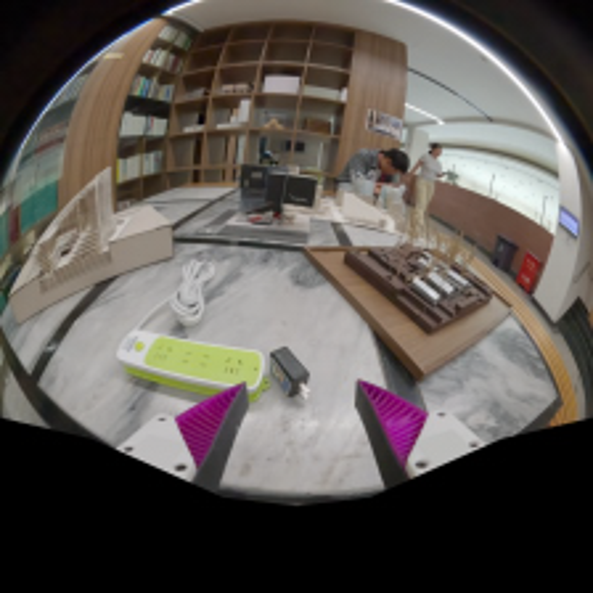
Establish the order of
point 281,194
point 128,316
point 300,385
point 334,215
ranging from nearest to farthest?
1. point 300,385
2. point 128,316
3. point 281,194
4. point 334,215

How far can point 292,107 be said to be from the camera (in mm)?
2409

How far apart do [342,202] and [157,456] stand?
1278 millimetres

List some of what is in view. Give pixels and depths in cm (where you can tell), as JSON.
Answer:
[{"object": "white cable", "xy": [191, 287]}, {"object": "black monitor", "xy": [266, 189]}, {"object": "small dark charger block", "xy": [289, 371], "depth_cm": 24.8}, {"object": "wooden tray", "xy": [424, 281], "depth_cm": 48.7}, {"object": "grey marble table", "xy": [332, 332], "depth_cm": 36.9}, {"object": "person", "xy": [424, 181]}]

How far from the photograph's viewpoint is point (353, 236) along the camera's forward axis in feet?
2.66

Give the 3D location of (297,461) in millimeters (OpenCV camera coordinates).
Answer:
(1, 169, 191)

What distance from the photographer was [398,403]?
4.52 inches

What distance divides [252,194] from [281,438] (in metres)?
0.83

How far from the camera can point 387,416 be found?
10.5 centimetres

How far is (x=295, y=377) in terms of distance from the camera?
243 millimetres

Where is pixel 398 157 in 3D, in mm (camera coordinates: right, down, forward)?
(871, -1188, 1585)

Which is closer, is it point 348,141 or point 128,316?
point 128,316

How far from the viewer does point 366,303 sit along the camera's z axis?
44.2 centimetres

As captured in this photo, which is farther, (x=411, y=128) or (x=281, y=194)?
(x=411, y=128)

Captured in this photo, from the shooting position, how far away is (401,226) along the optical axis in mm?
1034

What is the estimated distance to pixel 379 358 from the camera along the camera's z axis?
1.078ft

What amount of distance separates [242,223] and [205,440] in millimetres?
765

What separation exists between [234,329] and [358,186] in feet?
5.17
